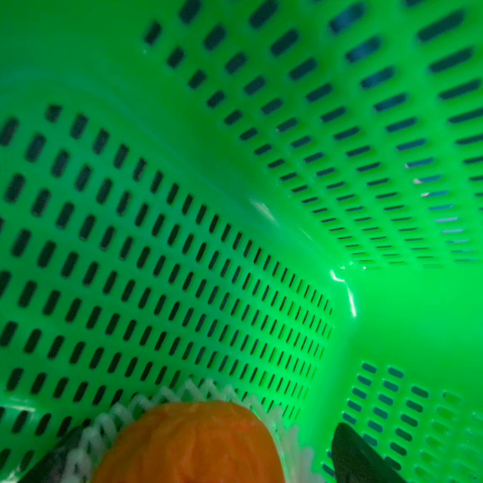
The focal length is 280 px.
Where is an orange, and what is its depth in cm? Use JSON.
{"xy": [194, 452], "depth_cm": 8.1}
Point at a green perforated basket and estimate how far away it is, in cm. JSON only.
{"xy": [292, 197], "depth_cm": 11.4}
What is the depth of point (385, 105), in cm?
6.8
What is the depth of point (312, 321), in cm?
14.6
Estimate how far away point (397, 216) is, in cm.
9.9
